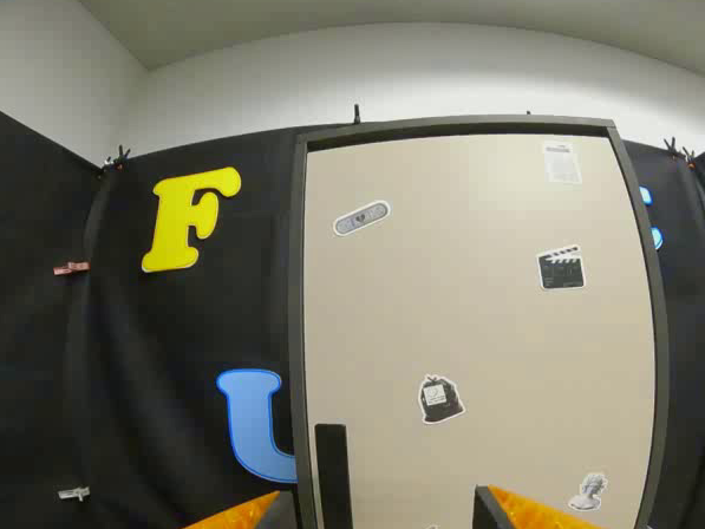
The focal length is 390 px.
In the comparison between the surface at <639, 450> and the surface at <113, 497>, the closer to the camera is the surface at <639, 450>.
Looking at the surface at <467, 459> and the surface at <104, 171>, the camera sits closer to the surface at <467, 459>.
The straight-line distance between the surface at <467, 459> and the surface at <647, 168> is 115.3 cm.
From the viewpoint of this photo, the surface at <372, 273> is 37.3 cm away.
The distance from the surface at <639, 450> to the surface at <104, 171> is 140.9 cm.
